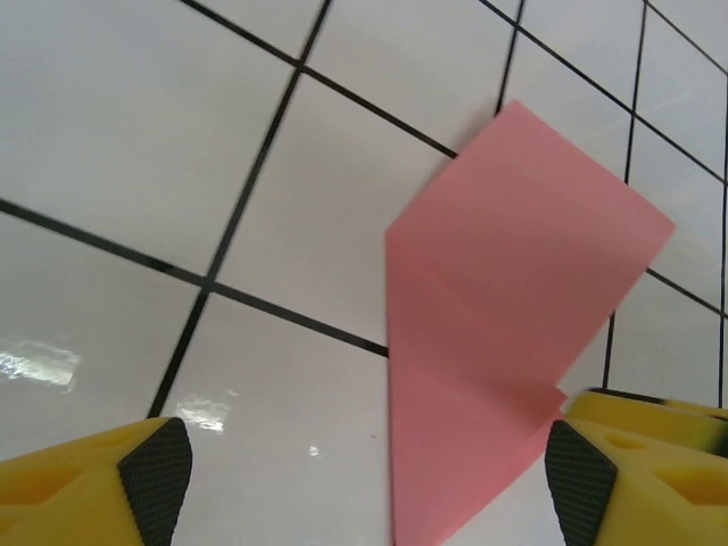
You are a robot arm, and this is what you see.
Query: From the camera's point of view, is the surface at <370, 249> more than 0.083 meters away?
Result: Yep.
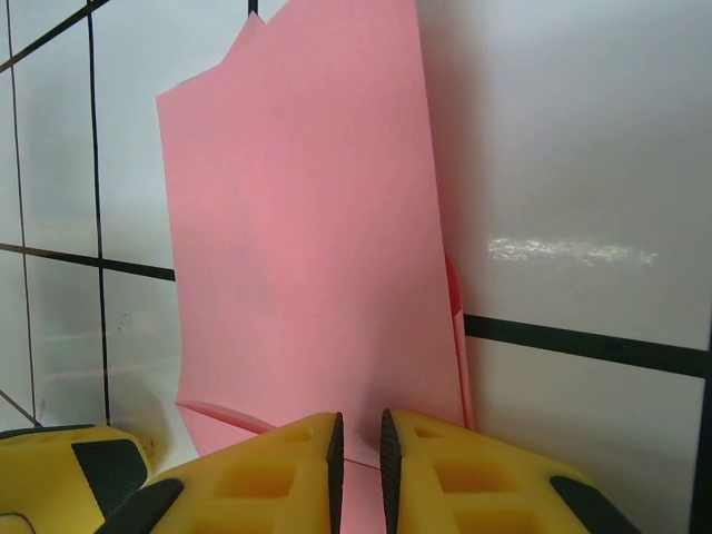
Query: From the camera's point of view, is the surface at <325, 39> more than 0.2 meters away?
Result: Nope.
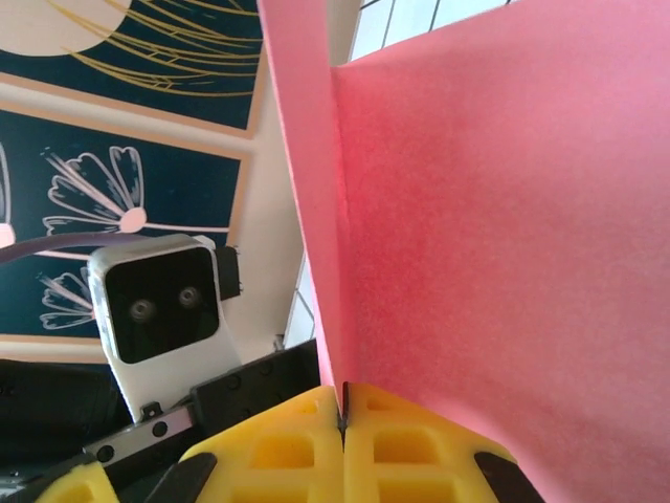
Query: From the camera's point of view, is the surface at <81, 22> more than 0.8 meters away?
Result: Nope.
